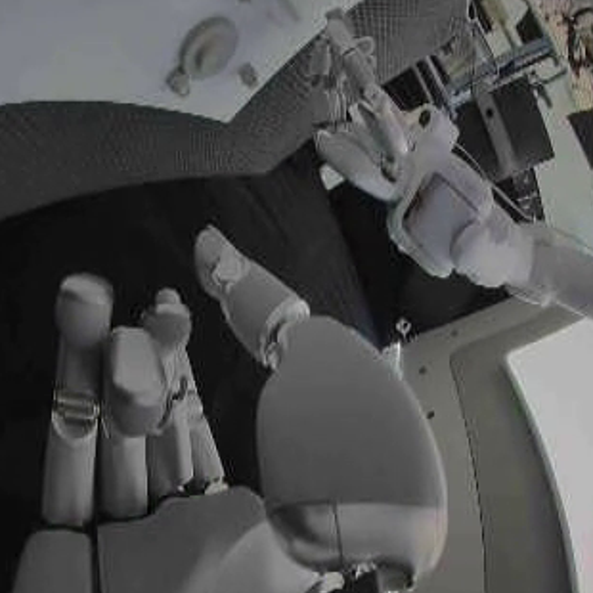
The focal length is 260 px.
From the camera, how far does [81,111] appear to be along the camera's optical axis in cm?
15.6

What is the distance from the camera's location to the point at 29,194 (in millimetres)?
164

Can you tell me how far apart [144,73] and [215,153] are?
28.7cm

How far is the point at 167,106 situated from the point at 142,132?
4.3 cm

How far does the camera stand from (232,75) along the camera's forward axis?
0.276 meters

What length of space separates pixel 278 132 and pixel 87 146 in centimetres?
44.8

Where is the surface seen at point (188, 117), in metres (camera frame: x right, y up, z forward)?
(-0.131, 0.197, 0.297)

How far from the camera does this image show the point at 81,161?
0.669ft

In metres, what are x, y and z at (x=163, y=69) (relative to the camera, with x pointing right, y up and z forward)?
(-0.113, 0.182, 0.194)

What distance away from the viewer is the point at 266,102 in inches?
15.83

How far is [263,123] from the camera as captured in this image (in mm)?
472

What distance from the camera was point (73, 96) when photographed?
136 mm

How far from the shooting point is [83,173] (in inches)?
8.67

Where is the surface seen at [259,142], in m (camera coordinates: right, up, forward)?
(-0.071, 0.281, 0.552)

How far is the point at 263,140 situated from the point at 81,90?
0.452 meters

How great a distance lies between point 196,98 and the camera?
27.0cm
